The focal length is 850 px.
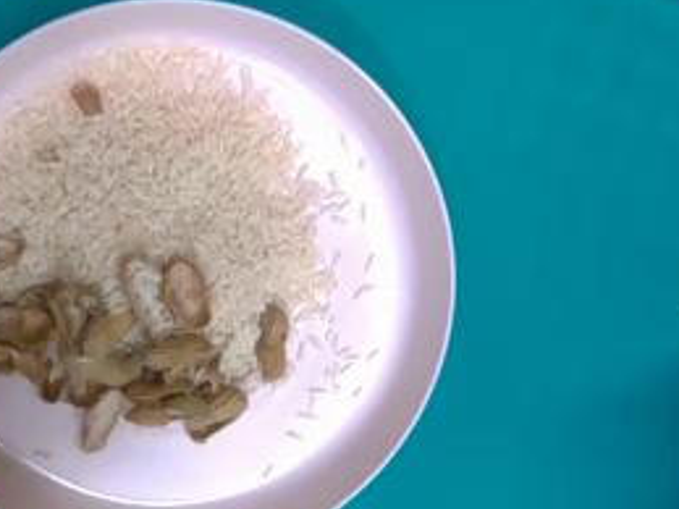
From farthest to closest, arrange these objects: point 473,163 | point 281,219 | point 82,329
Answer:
point 473,163, point 281,219, point 82,329

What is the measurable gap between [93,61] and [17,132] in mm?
33

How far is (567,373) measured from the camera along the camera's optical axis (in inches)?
13.07

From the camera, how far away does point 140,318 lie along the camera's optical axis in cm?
26.9

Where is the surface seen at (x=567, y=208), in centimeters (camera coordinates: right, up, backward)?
(7.8, 1.5, -32.2)

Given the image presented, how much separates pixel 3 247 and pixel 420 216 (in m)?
0.137

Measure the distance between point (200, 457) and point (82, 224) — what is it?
0.094 m

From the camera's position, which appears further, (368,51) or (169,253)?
(368,51)

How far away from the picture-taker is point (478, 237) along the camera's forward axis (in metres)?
0.316

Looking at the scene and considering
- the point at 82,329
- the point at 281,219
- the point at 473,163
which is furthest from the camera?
the point at 473,163

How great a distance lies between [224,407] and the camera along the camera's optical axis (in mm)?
289

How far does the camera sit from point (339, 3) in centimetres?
29.2

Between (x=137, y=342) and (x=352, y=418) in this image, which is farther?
(x=352, y=418)

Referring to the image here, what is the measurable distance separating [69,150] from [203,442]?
0.111 m

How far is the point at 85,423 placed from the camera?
0.925 feet

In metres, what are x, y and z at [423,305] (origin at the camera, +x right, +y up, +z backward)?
(0.027, -0.018, -0.298)

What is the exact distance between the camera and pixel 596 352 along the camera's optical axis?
1.094 feet

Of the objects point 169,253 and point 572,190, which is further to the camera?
point 572,190

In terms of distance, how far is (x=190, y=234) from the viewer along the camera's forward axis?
27.5 centimetres

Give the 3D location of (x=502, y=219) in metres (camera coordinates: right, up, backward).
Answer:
(0.055, 0.012, -0.317)

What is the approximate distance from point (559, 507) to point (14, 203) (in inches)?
9.13

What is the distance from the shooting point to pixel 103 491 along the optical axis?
290 millimetres

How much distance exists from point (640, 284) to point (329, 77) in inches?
5.54
